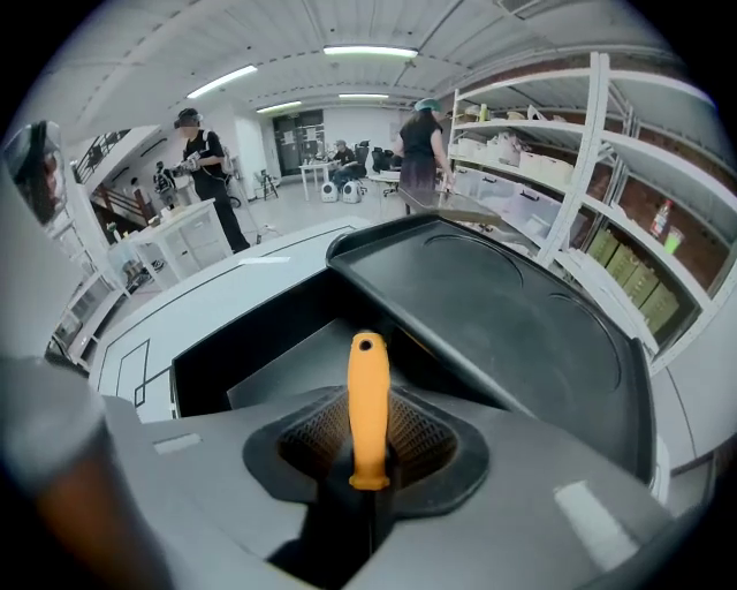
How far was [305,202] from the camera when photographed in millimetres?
3407

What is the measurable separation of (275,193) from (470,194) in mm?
4699

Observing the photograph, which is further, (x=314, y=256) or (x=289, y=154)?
(x=289, y=154)

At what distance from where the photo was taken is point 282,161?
5127mm

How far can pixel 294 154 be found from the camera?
4993 mm

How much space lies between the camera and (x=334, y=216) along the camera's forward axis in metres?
2.719

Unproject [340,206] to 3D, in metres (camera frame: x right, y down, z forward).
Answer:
(-0.526, -1.783, 3.116)

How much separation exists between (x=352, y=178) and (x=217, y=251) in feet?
10.570

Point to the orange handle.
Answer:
[369, 405]

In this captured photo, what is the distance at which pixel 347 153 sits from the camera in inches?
129.17

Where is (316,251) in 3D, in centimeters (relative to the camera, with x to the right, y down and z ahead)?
(-8.3, -7.7, 27.1)

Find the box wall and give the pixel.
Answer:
(255,335)

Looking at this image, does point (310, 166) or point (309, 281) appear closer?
point (309, 281)

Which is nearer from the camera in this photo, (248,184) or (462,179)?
(462,179)

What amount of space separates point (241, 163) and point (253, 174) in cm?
49.3

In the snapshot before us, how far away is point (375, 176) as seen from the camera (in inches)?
71.40

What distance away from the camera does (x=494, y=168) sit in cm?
141.8

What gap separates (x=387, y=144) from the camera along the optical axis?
4714 millimetres

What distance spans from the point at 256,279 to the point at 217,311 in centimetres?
6.9
